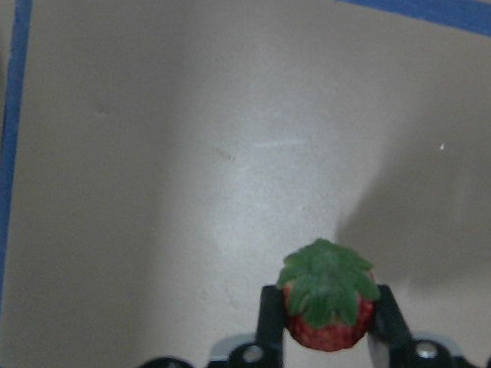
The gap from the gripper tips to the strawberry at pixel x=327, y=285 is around 3 cm.
